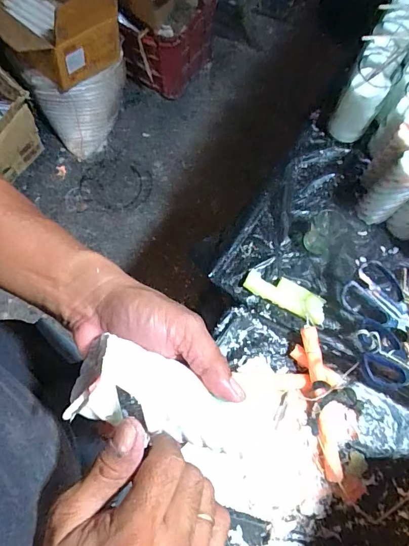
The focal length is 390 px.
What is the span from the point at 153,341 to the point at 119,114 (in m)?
1.510

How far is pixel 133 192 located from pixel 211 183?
298 mm

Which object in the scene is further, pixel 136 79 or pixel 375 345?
pixel 136 79

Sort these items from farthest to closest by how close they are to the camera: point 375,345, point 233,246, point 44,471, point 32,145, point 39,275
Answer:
point 32,145 → point 233,246 → point 375,345 → point 39,275 → point 44,471

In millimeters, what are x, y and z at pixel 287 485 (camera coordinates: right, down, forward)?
(105, 268, 486)

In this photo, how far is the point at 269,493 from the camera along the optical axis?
1.586 feet

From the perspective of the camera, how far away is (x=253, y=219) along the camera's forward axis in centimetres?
62.9

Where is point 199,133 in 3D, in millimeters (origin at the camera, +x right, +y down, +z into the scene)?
(-22, -575, 1595)

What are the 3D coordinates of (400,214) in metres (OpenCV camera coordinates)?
(0.308, -0.092, 0.607)

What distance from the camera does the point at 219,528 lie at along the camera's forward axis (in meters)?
0.241

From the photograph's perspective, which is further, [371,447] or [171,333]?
[371,447]

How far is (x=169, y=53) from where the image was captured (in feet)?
4.775

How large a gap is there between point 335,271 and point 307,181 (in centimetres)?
17.5

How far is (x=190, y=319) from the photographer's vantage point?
26.5 cm

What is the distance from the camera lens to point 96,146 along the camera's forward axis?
4.894 feet

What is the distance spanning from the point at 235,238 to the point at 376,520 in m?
0.423

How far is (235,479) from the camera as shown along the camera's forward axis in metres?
0.483

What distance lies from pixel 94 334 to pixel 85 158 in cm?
136.0

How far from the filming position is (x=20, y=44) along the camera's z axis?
1.117m

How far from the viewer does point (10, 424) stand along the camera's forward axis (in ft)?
0.798

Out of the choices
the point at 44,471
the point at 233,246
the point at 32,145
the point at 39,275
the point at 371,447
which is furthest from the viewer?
the point at 32,145

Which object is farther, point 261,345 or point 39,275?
point 261,345

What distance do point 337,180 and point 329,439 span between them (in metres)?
0.414
